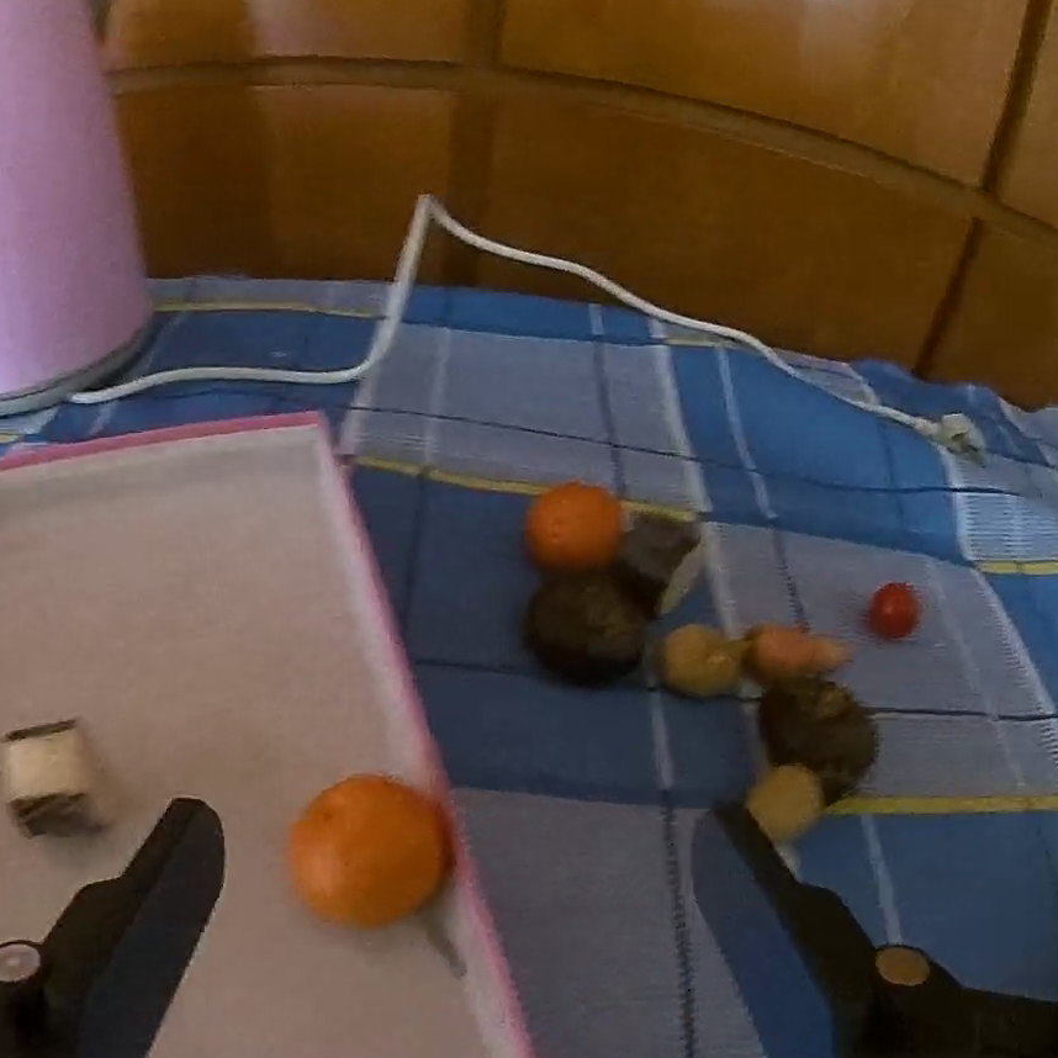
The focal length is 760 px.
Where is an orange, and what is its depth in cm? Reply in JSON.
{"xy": [369, 848], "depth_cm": 17.6}
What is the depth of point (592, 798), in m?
0.235
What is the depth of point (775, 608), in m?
0.308
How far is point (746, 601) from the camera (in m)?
0.310
